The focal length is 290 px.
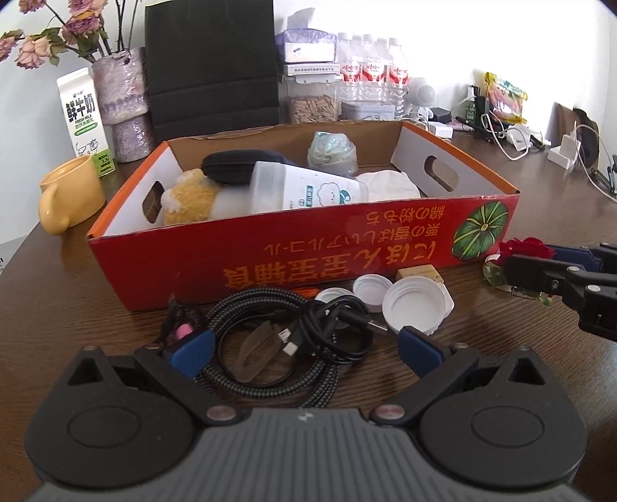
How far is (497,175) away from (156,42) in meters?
0.586

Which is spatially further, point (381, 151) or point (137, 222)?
point (381, 151)

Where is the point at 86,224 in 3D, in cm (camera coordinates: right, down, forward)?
(-30.2, -4.5, 31.0)

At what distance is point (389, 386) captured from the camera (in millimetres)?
151

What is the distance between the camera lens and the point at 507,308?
0.616ft

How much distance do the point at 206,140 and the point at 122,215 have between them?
18.4 centimetres

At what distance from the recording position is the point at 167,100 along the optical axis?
1.483 ft

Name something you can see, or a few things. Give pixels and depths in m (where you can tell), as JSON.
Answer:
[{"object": "coiled cables", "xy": [277, 335]}, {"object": "table", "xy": [76, 292], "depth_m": 0.212}]

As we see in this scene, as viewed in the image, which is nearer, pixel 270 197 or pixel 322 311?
pixel 322 311

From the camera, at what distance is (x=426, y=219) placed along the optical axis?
0.184 m

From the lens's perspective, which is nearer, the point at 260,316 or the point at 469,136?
the point at 260,316

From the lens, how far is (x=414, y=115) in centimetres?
63.1

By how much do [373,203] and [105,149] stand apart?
551 millimetres

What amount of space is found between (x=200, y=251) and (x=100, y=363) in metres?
0.104

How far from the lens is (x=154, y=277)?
0.174 m

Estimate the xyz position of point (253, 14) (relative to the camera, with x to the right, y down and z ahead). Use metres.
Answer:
(-0.096, -0.444, 0.380)

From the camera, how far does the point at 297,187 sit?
0.611ft

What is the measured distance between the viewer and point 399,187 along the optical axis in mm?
276
